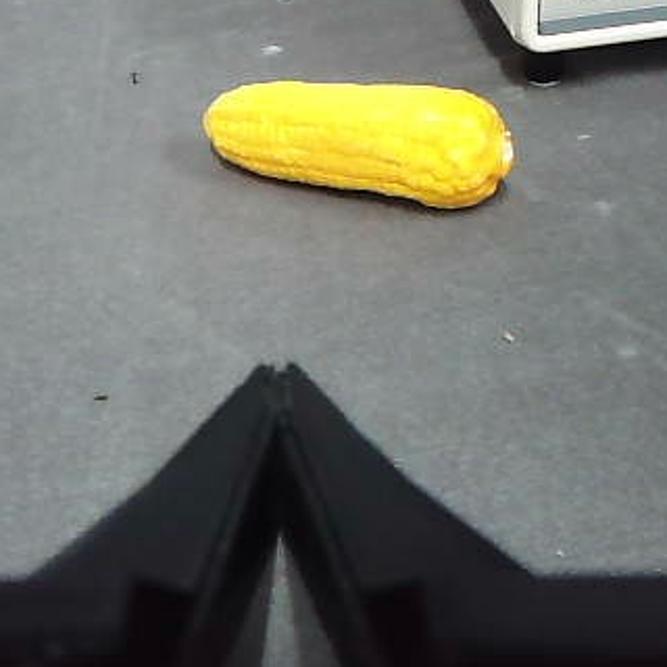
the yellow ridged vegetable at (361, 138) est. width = 4.3cm
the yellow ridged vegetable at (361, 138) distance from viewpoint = 36.7cm
